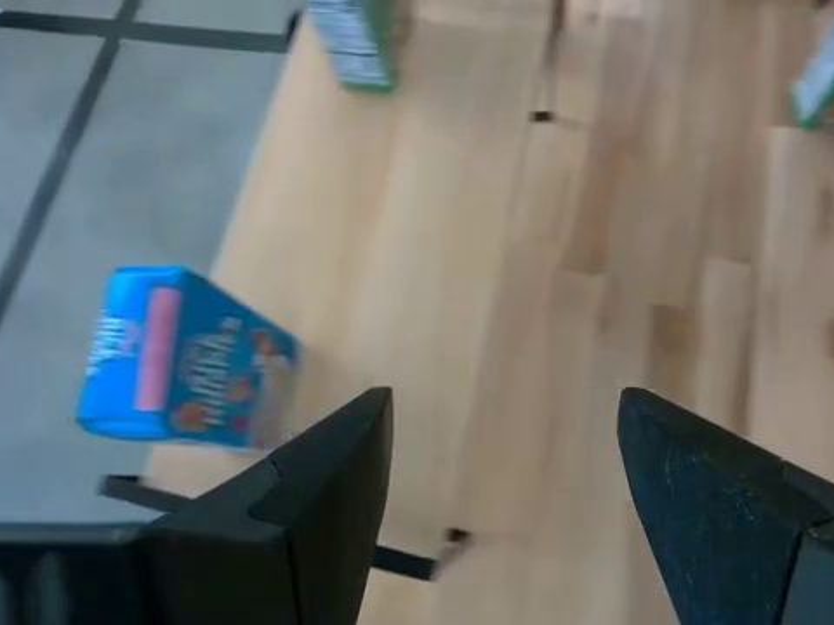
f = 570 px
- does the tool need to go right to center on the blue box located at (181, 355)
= No.
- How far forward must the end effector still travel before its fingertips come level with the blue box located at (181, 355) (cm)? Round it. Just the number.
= 13
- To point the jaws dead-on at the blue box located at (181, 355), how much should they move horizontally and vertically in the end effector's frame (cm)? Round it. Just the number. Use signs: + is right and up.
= -14, -5
